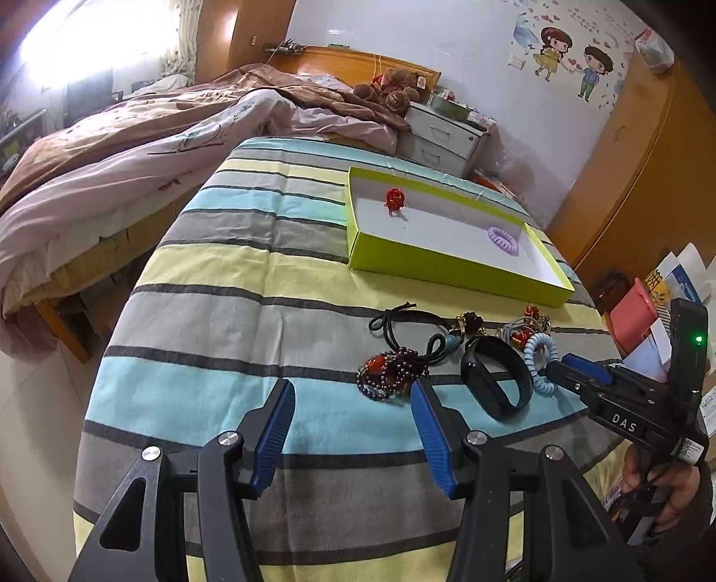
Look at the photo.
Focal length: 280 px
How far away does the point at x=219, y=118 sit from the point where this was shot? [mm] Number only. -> 505
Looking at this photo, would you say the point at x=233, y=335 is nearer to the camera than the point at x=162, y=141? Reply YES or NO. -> YES
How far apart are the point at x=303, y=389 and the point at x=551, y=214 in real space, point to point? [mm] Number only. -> 1898
